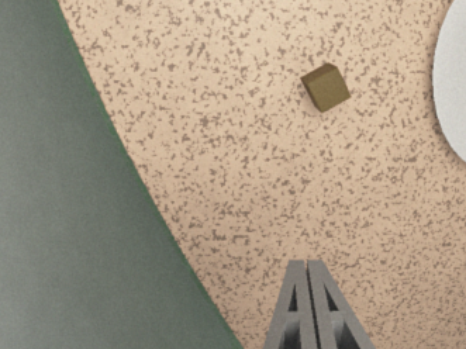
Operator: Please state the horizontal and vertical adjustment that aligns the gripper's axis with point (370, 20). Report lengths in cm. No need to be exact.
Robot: right: 9 centimeters; up: 5 centimeters
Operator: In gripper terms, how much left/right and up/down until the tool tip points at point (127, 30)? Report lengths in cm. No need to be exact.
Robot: left: 14 centimeters; up: 4 centimeters
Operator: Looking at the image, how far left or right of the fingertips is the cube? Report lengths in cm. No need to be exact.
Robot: right: 4 centimeters
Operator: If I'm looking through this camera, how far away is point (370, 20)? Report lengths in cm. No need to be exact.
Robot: 36 centimeters
